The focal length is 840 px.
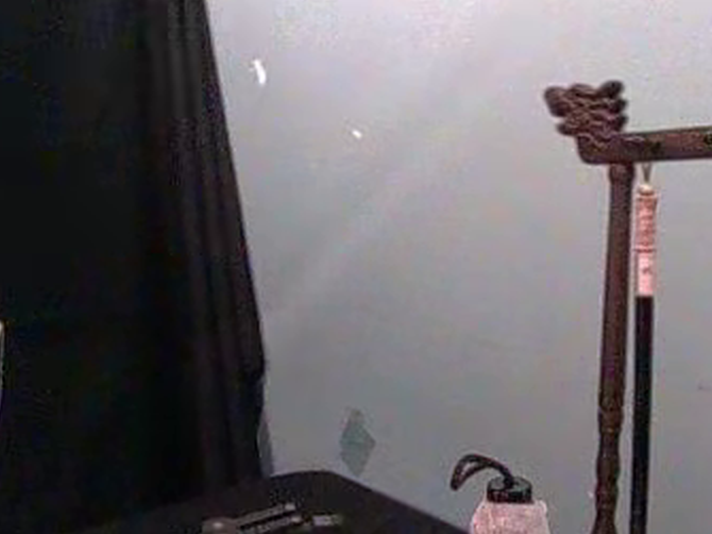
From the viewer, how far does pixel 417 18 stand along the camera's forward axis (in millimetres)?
747

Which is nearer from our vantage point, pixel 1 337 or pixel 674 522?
pixel 1 337

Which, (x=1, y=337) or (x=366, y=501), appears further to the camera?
(x=366, y=501)

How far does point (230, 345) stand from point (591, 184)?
58.7 cm

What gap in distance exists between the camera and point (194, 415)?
3.450 ft

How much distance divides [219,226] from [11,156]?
0.234m

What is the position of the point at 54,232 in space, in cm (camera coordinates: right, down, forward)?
(-33.0, -3.5, 98.5)

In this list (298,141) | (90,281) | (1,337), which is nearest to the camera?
(1,337)

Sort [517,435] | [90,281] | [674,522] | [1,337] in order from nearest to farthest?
[1,337], [674,522], [517,435], [90,281]

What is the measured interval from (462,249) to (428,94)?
0.455 ft

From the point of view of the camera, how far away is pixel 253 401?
108.7 cm

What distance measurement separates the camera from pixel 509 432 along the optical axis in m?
0.704

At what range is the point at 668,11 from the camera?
535 mm

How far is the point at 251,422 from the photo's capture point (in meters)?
1.086

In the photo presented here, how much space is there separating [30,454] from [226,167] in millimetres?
401

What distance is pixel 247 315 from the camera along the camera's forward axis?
106.8 cm

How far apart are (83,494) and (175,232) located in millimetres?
326

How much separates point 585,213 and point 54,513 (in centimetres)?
70.5

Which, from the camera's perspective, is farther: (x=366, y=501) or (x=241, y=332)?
(x=241, y=332)

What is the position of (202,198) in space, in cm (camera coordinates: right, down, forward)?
(-18.1, -7.9, 105.6)

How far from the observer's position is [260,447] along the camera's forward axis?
1102 mm

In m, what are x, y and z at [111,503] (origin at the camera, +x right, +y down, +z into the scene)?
(-0.288, 0.281, 1.013)

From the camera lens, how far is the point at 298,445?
1.032 metres
